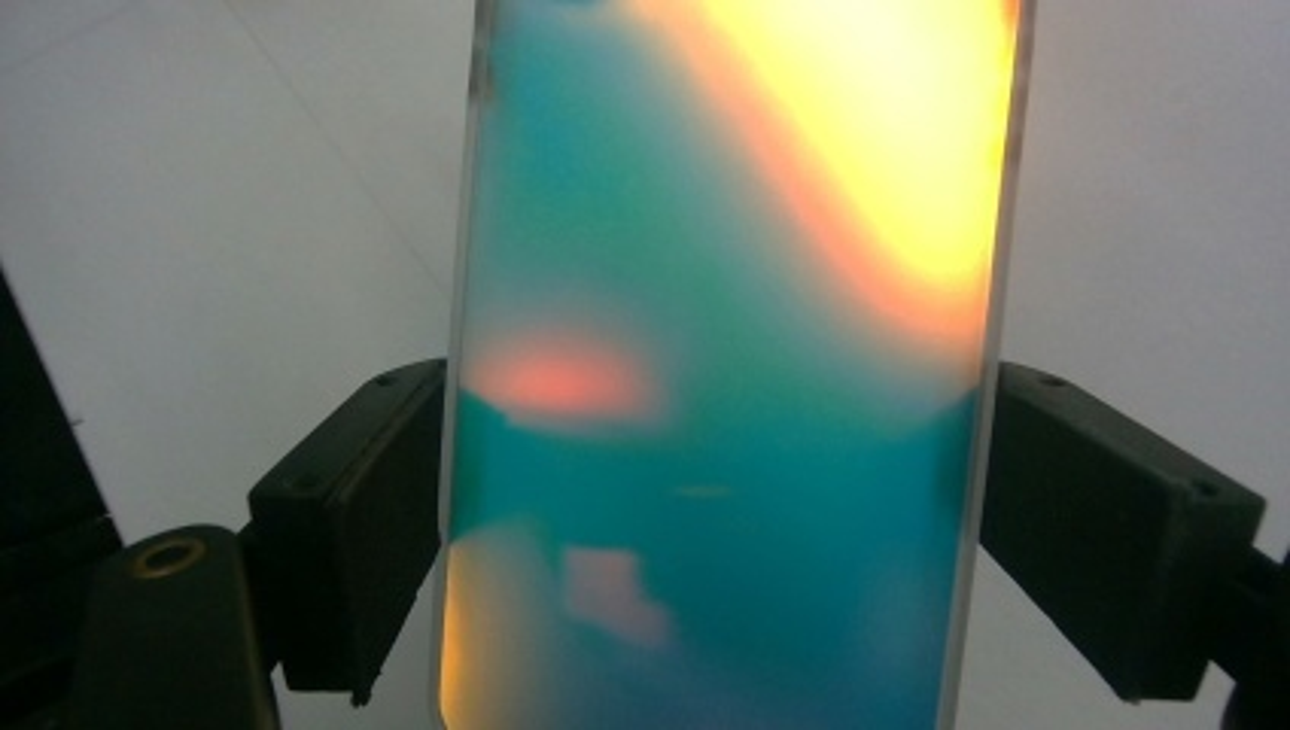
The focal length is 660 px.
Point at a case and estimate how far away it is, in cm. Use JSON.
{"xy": [731, 378], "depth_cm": 7.9}
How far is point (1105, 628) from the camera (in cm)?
6.9
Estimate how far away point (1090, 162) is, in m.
0.204
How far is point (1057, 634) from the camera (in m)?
0.158
